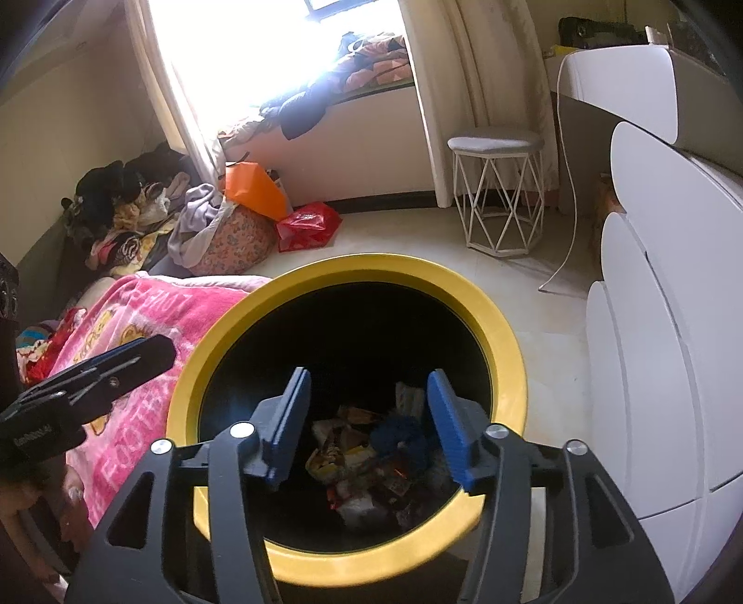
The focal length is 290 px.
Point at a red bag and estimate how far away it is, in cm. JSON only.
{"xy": [308, 227], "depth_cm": 143.4}
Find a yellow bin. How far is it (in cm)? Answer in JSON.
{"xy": [370, 321], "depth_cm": 29.1}
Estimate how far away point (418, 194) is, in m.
1.387
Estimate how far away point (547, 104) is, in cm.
73.3
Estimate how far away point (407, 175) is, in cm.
132.4
